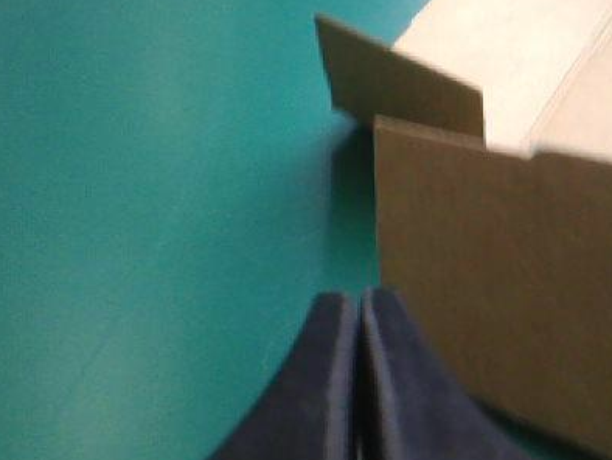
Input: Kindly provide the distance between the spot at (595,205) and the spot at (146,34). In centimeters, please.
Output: Around 36.9 centimeters, point to point.
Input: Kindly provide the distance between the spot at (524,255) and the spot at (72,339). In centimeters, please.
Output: Around 19.8 centimeters, point to point.
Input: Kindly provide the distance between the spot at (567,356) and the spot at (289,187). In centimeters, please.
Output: Around 17.6 centimeters, point to point.
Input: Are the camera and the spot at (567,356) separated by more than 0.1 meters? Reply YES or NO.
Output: YES
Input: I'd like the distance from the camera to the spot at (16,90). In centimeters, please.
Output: Estimated at 47.2 centimeters.
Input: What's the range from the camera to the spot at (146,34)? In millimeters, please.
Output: Maybe 503 millimeters.
